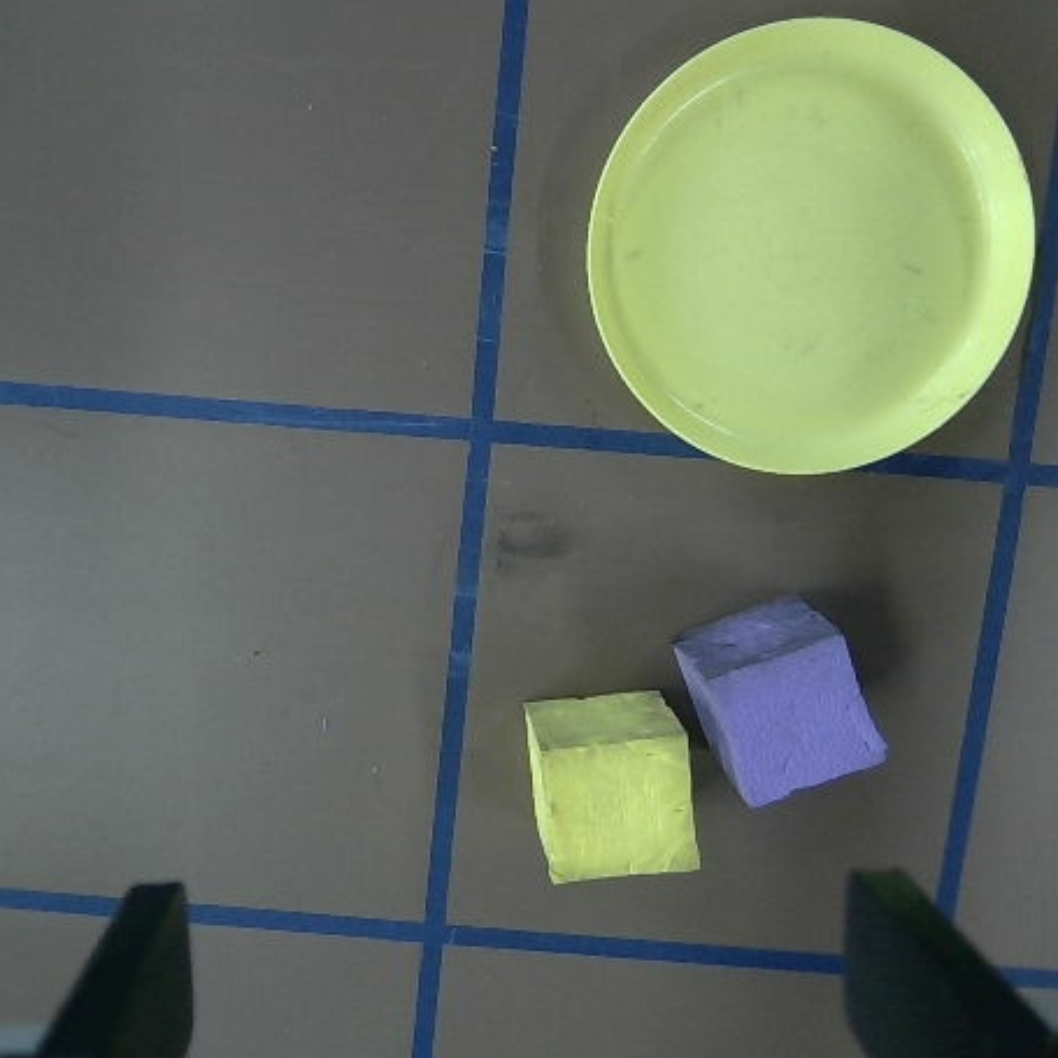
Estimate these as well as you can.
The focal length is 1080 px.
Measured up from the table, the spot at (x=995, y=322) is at 1.6 cm.
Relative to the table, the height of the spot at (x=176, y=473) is 0.0 cm.
